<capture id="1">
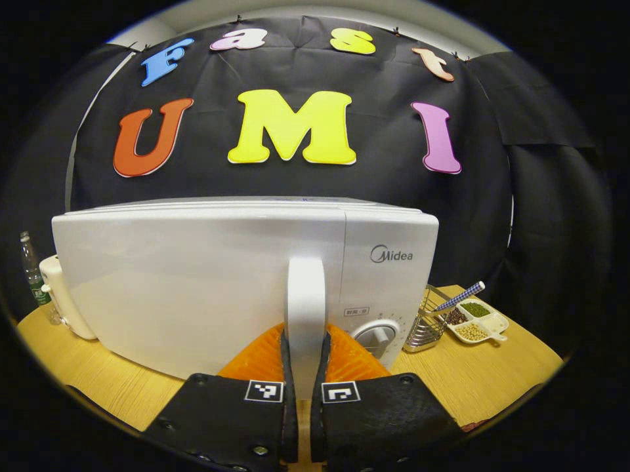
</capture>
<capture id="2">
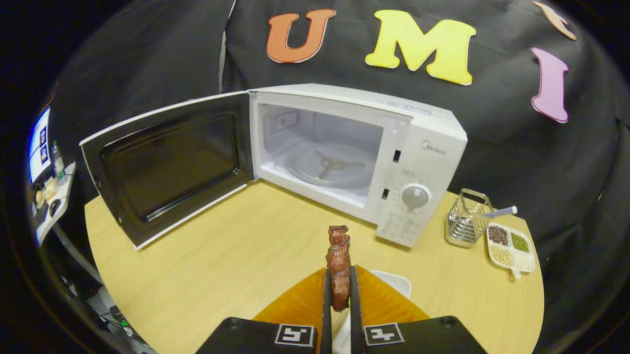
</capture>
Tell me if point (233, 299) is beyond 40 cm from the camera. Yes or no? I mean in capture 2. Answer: no
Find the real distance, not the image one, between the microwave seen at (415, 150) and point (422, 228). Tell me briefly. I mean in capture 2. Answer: It comes to 14.7 cm.
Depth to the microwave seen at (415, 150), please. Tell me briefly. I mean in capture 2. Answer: 25.6 cm.
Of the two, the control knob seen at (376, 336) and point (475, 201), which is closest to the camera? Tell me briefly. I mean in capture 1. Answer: Closer: the control knob seen at (376, 336)
